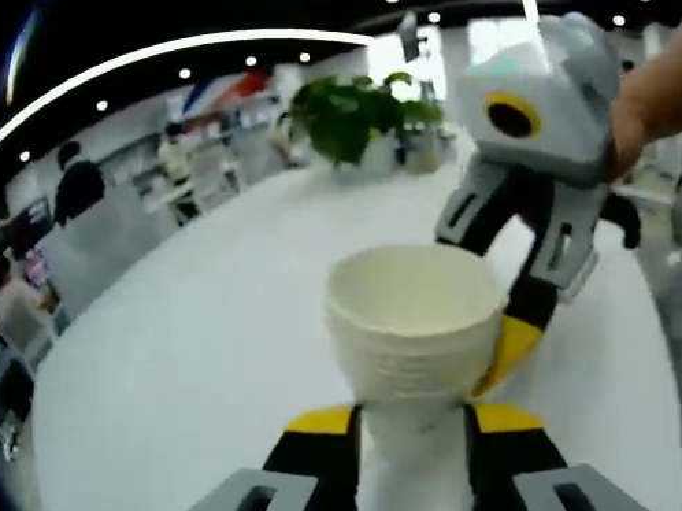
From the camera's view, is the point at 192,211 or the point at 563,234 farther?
the point at 192,211

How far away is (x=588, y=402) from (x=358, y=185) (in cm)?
67.2

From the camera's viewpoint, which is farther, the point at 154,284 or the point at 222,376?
the point at 154,284

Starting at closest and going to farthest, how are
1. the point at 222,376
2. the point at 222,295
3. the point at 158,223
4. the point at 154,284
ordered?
the point at 222,376 → the point at 222,295 → the point at 154,284 → the point at 158,223

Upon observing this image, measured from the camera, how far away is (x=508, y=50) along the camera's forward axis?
0.09m

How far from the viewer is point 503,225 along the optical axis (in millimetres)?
163

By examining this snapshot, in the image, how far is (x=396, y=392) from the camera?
0.10 meters

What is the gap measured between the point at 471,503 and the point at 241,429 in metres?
0.19

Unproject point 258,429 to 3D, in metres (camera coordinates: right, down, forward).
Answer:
(-0.077, 0.140, 0.207)

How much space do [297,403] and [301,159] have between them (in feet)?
3.76

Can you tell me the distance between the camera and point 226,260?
0.54m

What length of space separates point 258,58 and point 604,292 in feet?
21.42

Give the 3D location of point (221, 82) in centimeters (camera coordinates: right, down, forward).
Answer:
(-247.2, -327.0, 456.0)

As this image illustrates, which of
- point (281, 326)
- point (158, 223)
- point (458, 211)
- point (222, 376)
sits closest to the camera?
point (458, 211)

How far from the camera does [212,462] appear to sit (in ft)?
0.61

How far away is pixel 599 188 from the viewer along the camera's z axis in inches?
3.89

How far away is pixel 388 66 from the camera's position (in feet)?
15.77

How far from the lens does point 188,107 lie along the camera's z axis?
426.8cm

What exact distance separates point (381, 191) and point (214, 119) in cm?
528.7

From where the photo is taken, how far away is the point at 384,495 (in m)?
0.14

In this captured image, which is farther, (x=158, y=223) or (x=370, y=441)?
(x=158, y=223)

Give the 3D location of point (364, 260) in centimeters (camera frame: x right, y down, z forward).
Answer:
(1.2, 0.3, 14.3)

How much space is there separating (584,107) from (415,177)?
630 millimetres
